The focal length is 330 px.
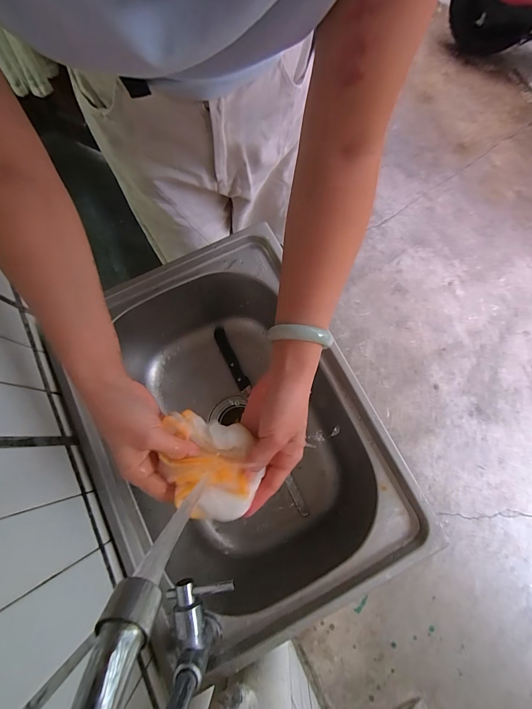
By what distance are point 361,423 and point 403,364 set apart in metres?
0.878

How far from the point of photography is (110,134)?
430 millimetres

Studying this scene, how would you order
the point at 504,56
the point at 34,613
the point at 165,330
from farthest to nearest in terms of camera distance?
the point at 504,56
the point at 165,330
the point at 34,613

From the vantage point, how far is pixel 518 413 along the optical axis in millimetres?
1160

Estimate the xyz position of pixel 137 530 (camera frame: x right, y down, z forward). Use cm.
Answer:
(-15.2, 20.9, 39.0)

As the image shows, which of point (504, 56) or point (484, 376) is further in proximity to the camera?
point (504, 56)

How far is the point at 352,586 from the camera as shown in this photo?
0.372 metres

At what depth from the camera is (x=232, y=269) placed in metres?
0.473

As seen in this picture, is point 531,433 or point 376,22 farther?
point 531,433

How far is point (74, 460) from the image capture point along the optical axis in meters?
0.389

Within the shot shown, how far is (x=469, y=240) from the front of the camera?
1.359m

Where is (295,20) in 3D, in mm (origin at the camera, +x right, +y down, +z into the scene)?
(18, -205, 202)

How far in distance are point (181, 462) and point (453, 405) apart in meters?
1.132

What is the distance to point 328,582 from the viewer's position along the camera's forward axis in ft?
1.237

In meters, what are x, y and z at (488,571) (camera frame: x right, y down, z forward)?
(0.706, 0.687, 1.040)

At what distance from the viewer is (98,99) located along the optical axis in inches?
15.87

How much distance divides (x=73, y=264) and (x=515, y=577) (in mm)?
1442

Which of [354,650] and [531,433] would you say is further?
[531,433]

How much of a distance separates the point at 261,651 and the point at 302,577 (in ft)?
0.413

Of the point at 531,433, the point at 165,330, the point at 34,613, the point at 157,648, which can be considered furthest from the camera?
the point at 531,433

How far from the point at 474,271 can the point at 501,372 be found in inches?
16.49

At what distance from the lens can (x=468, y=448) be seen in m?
1.125

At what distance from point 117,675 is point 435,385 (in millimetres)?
1249
